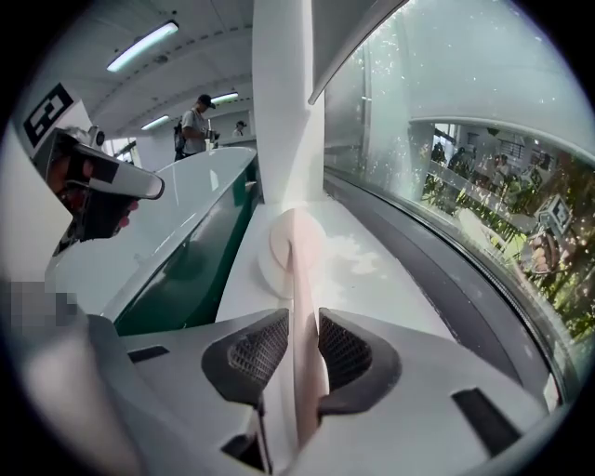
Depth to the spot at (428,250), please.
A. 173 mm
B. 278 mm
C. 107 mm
A
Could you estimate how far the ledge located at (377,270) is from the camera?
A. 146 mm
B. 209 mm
B
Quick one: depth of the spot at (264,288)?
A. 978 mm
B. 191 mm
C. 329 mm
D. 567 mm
B
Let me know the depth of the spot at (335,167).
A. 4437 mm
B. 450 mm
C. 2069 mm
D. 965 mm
D
